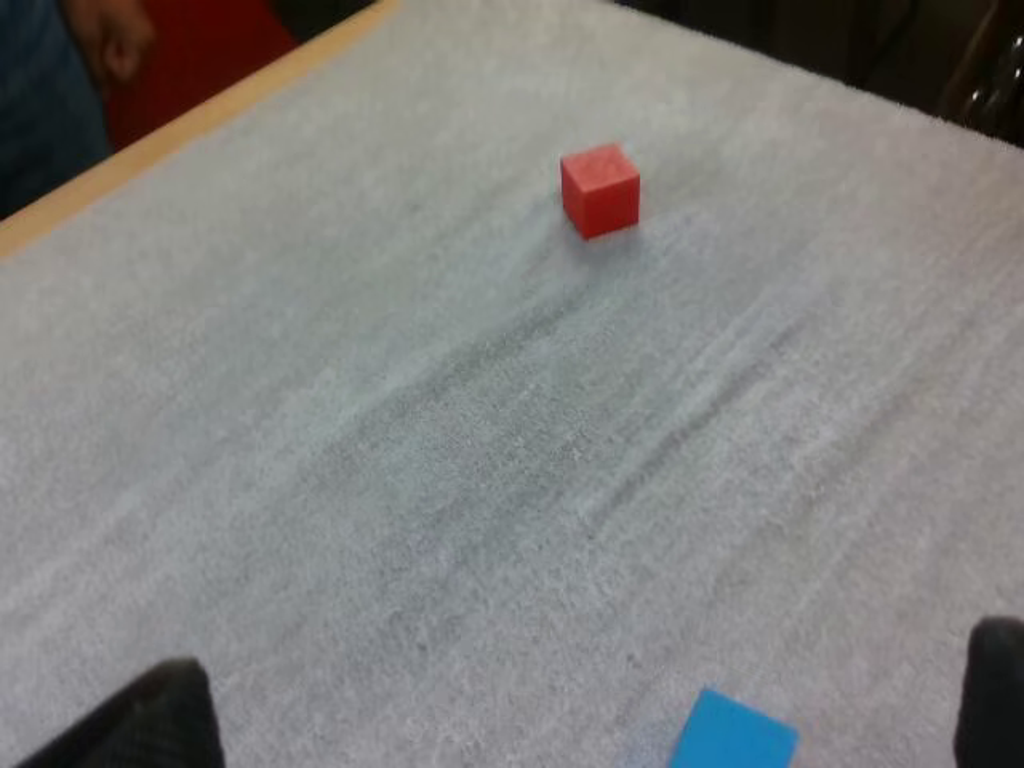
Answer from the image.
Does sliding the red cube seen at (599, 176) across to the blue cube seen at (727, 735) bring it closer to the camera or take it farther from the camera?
Closer

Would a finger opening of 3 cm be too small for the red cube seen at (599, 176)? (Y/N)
Y

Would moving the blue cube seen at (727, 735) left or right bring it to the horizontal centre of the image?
Left

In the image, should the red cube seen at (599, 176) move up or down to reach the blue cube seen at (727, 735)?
Down

